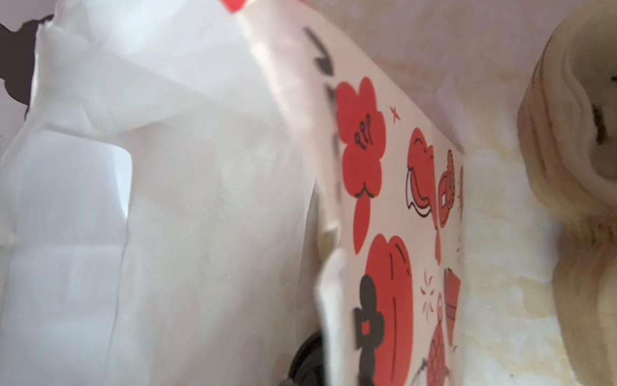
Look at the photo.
In the actual world, the spot at (474, 258) is how far from the spot at (138, 18)?
A. 19.2 cm B. 13.1 cm C. 28.1 cm
-> C. 28.1 cm
distance camera the spot at (539, 370)
A. 59.0 cm B. 40.1 cm C. 18.5 cm D. 27.2 cm
-> D. 27.2 cm
Estimate the distance between the camera and the spot at (138, 18).
A. 12.5 cm B. 58.0 cm C. 20.9 cm D. 34.8 cm
-> A. 12.5 cm
Between the spot at (340, 335) and the spot at (476, 378), how much farther out is the latter?
A. 45.5 cm B. 21.0 cm
-> B. 21.0 cm
What distance is there between the spot at (539, 370) and the spot at (506, 290)?
A. 5.8 cm B. 13.4 cm C. 8.8 cm D. 3.8 cm
-> A. 5.8 cm
From where this photo was taken, how far away is the spot at (597, 74)?
A. 19.9 cm B. 11.0 cm
-> A. 19.9 cm
